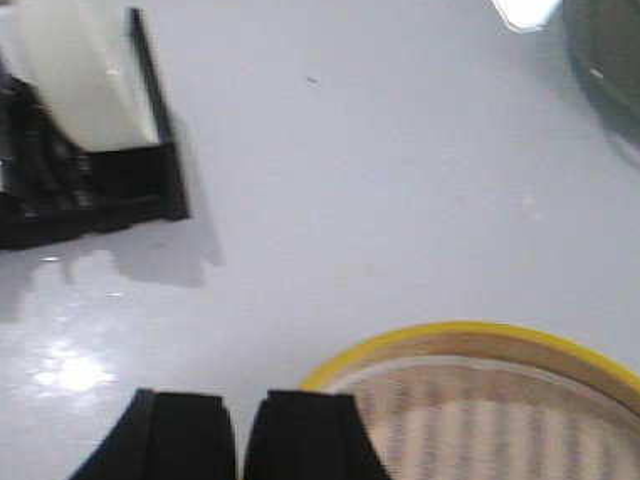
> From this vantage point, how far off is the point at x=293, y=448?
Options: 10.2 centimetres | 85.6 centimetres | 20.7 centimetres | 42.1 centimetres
10.2 centimetres
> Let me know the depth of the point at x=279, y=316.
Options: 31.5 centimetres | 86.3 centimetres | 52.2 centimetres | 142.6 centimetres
52.2 centimetres
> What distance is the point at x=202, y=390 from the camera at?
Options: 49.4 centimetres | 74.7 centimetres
49.4 centimetres
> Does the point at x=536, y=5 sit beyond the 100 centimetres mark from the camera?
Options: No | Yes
No
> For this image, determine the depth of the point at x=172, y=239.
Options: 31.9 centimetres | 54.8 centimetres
54.8 centimetres
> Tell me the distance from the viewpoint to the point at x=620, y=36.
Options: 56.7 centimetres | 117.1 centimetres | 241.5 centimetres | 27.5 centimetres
56.7 centimetres
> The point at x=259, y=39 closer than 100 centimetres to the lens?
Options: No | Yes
Yes
